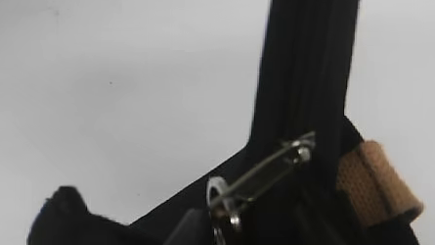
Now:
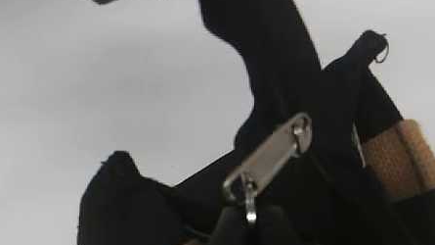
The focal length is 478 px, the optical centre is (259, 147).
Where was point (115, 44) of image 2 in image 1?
[76, 71]
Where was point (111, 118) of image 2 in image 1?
[72, 148]
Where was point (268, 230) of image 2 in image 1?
on the gripper
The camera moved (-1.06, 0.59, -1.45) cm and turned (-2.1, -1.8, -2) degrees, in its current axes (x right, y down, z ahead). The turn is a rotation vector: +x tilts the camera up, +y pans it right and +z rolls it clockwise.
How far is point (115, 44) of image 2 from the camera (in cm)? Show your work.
Same point in image 1: (76, 71)
Lens distortion: small
With the camera's turn undone = (76, 71) rotated by (2.1, 1.8, 2) degrees = (95, 48)
Shift in x = 95 − 115 = -20 px
Pixels from centre = 95 − 259 = -164 px
Depth = (focal length × move right − pixels from centre × move ahead) ÷ shift = (478 × (-1.06) − (-164) × (-1.45)) ÷ (-20) = (-506.68 − 237.8) ÷ (-20) = -744.48 ÷ (-20) = 37.2 cm
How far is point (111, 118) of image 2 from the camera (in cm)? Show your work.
Same point in image 1: (72, 148)
Lens distortion: small
With the camera's turn undone = (72, 148) rotated by (2.1, 1.8, 2) degrees = (89, 124)
Shift in x = 89 − 111 = -22 px
Pixels from centre = 89 − 259 = -170 px
Depth = (focal length × move right − pixels from centre × move ahead) ÷ shift = (478 × (-1.06) − (-170) × (-1.45)) ÷ (-22) = (-506.68 − 246.5) ÷ (-22) = -753.18 ÷ (-22) = 34.2 cm
